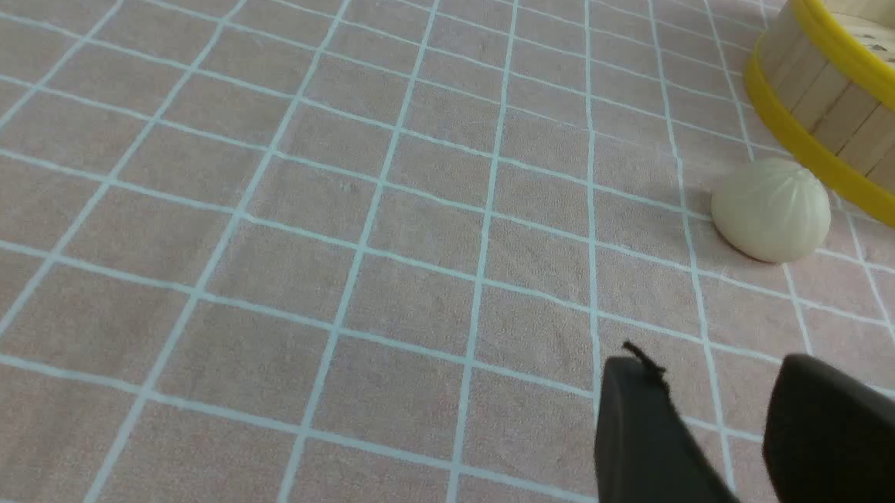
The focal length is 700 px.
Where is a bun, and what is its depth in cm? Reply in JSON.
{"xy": [770, 210], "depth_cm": 31.1}
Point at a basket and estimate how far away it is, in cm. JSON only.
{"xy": [841, 93], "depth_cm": 37.5}
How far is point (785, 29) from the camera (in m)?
0.422
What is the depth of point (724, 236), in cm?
33.5
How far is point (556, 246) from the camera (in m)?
0.306
